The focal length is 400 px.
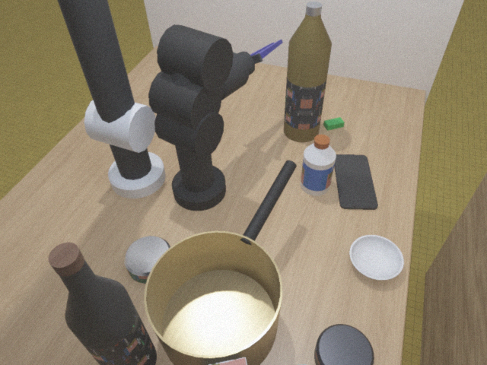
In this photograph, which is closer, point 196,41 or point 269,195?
point 196,41

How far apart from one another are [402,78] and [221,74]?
64.6 cm

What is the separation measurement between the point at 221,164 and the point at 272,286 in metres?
0.356

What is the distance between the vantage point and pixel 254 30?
1142mm

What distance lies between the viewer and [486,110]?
2424 mm

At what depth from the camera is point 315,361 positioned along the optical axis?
0.605 metres

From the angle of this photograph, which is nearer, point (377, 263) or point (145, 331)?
point (145, 331)

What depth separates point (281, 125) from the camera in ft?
3.296

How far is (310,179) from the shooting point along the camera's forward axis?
0.812 metres

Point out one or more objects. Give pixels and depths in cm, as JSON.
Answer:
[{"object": "pot", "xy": [218, 293], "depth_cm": 69.1}, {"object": "phone", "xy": [354, 182], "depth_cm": 85.4}]

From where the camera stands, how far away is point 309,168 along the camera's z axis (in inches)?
31.29

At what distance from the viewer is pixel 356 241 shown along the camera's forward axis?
734 mm

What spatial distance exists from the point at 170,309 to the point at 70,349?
16.5 centimetres

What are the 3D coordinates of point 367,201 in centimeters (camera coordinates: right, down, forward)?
(25.4, 4.0, 81.7)

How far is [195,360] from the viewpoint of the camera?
521mm

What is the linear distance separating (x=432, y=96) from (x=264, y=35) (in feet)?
5.919

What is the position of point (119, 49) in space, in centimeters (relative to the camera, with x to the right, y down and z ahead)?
(-20.6, -22.1, 65.9)

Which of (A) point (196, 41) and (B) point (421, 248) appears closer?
(A) point (196, 41)
